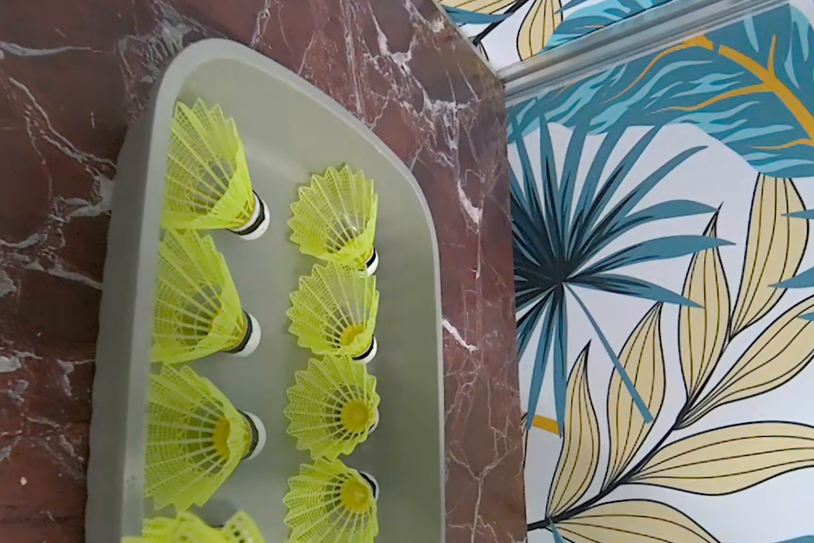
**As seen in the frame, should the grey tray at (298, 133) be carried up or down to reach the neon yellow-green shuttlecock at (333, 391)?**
down

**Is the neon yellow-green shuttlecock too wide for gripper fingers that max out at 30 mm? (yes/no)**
Yes

